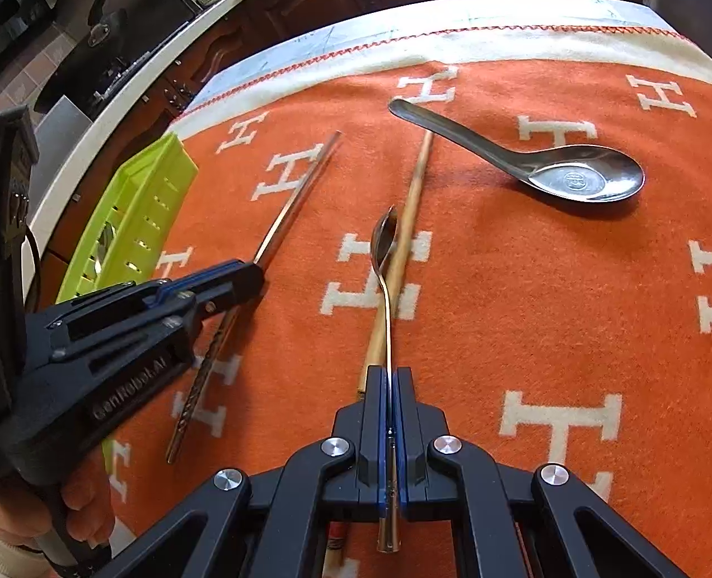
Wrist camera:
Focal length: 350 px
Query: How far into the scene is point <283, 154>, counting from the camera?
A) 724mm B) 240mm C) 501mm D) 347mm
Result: B
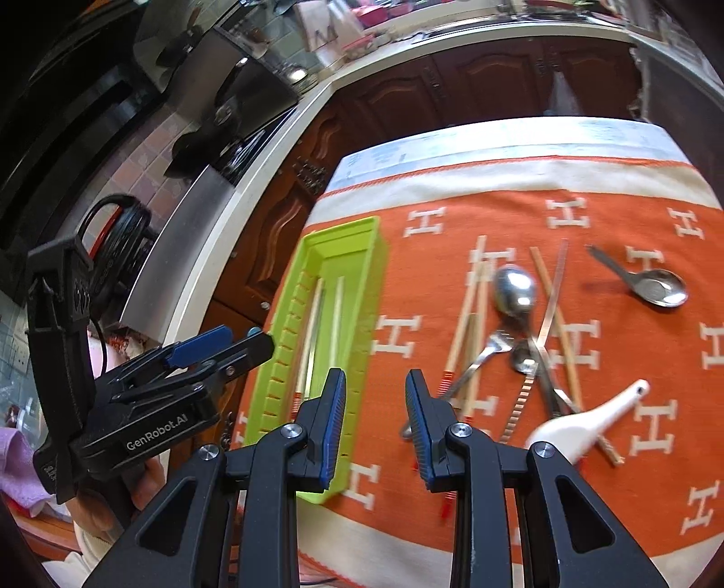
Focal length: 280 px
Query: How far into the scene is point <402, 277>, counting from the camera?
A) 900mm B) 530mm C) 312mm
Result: C
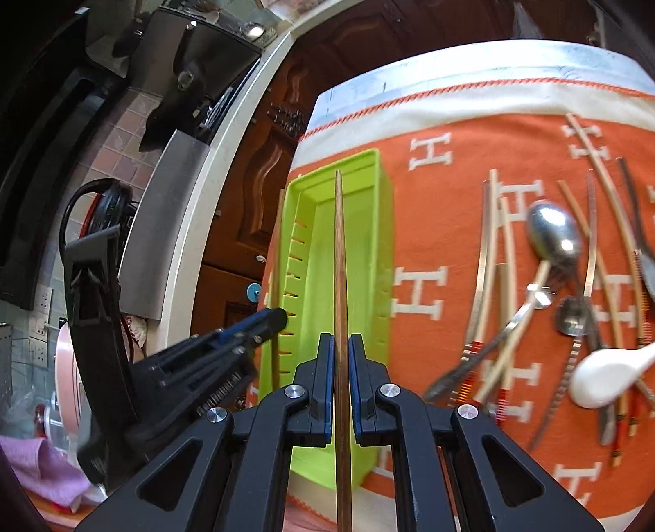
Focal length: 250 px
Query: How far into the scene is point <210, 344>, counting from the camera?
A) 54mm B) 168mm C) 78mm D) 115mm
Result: B
